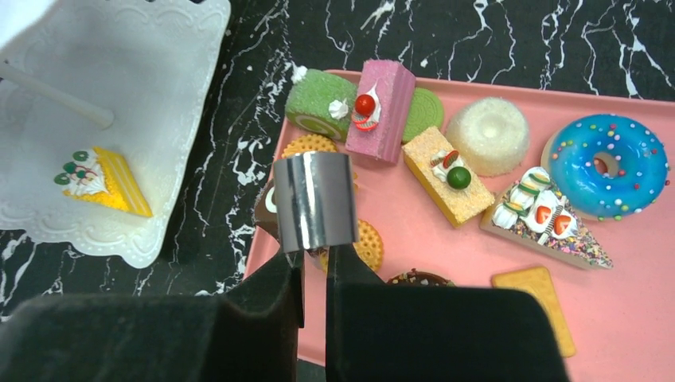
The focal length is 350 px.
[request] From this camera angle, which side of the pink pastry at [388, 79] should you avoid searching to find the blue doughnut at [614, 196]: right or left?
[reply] Left
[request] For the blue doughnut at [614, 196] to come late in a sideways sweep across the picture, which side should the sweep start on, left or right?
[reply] Left
